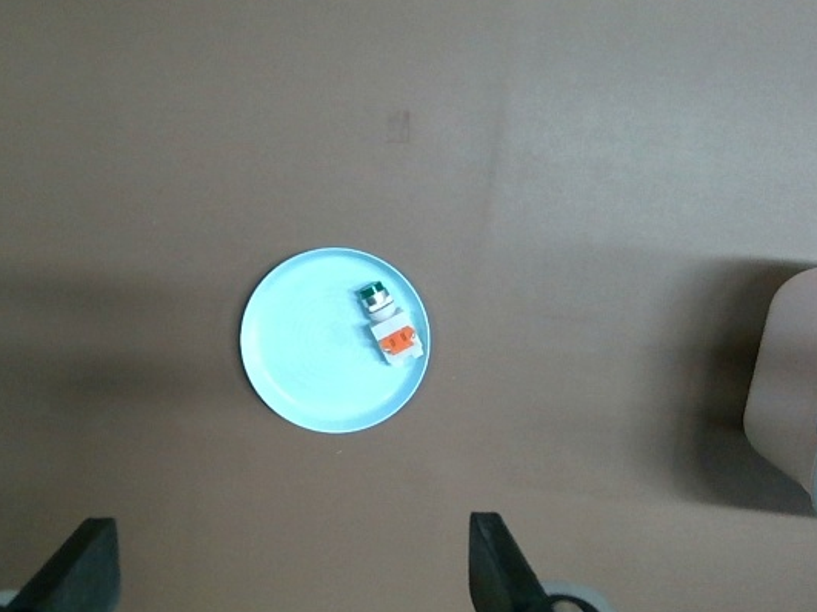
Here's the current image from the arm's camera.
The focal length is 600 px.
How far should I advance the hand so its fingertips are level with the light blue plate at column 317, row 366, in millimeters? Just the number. 432
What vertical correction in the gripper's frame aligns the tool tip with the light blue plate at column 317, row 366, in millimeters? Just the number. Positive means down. 39
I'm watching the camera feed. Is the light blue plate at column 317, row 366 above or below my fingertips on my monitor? above
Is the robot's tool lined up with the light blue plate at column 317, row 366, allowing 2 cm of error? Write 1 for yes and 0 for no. 0
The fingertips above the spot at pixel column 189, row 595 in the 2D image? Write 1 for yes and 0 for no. 1
